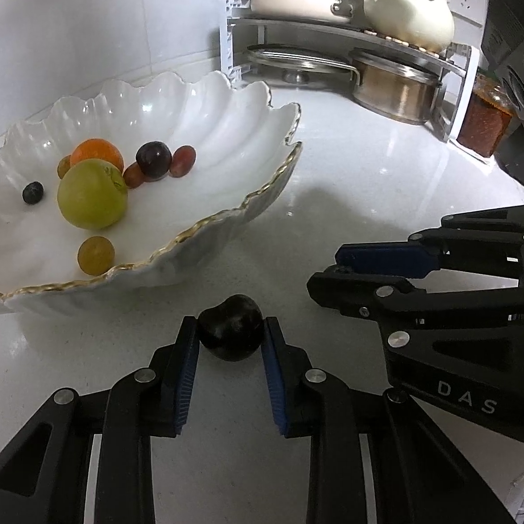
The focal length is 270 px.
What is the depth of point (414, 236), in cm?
11.4
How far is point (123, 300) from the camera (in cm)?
15.1
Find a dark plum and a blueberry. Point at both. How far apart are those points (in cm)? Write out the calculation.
Dark plum: pixel (231, 333), depth ~ 10.8 cm
Blueberry: pixel (33, 193), depth ~ 20.1 cm
Gap in the image plane ~ 20.1 cm
Depth gap = 20.1 - 10.8 = 9.3 cm
Total distance = sqrt(gap in the image plane**2 + depth gap**2) = sqrt(20.1**2 + 9.3**2) = 22.1 cm
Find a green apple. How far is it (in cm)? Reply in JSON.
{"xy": [92, 195], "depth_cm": 14.9}
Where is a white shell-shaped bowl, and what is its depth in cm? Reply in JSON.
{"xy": [233, 104], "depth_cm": 22.0}
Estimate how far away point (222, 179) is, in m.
0.199
